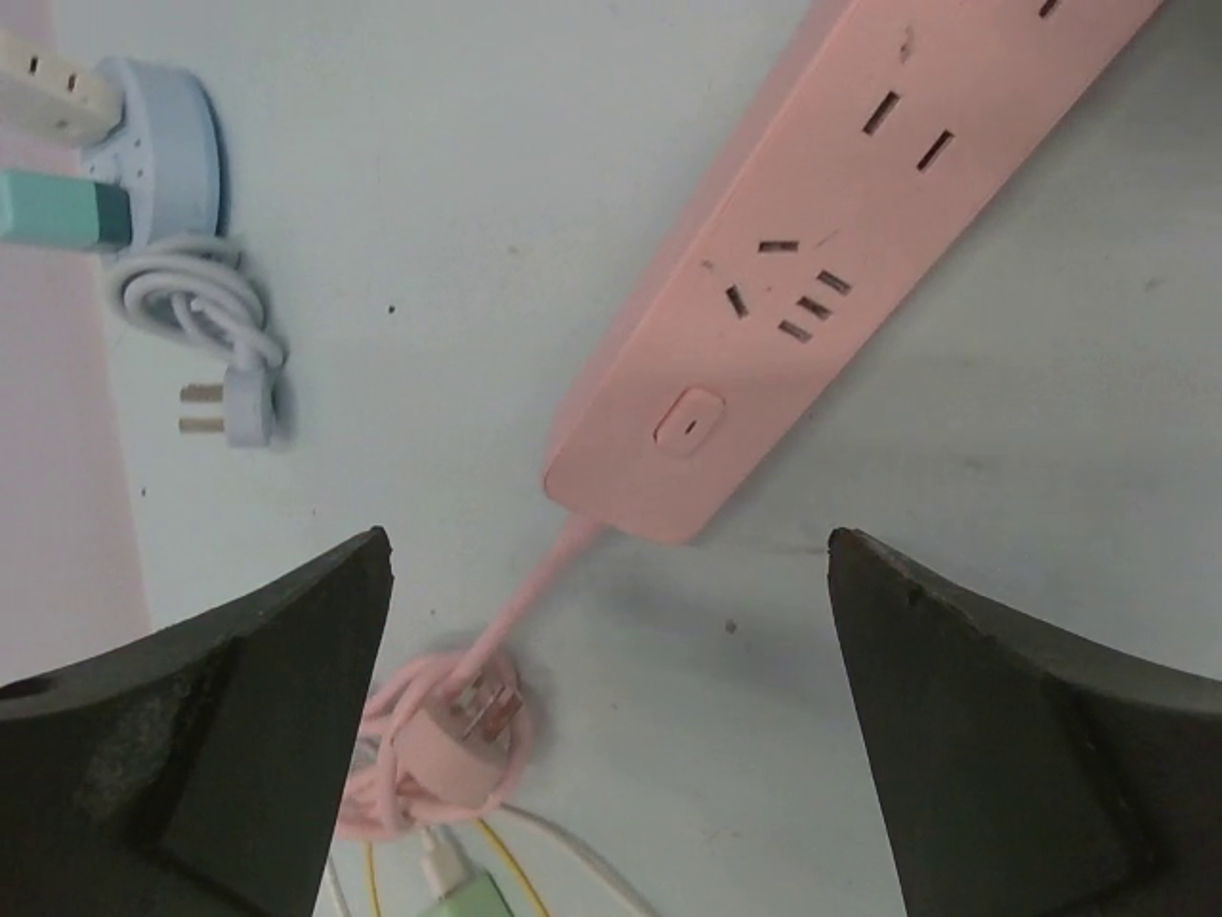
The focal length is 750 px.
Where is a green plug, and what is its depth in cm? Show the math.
Pixel: (48, 211)
Endpoints: (60, 247), (69, 179)
Size in pixels = sqrt((69 - 60)**2 + (247 - 179)**2) = 69 px
Physical size ~ 3.0 cm
Depth = focal length * physical size / size in pixels = 750 * 3.0 / 69 = 32.6 cm
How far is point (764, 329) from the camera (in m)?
0.15
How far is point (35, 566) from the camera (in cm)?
46.7
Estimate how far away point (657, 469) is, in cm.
17.8
